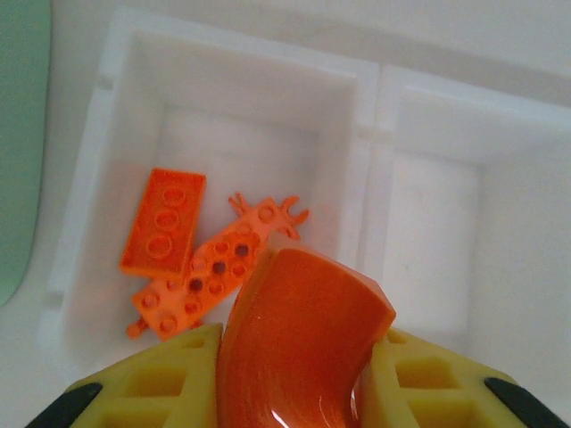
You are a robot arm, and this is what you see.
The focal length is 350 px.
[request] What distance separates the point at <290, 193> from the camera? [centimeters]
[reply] approx. 22.5 cm
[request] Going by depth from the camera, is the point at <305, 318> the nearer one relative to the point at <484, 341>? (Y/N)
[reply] Y
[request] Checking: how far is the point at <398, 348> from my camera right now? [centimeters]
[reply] approx. 7.6 cm
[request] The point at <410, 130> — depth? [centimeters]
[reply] approx. 20.2 cm
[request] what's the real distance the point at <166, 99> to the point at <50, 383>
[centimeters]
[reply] approx. 17.7 cm
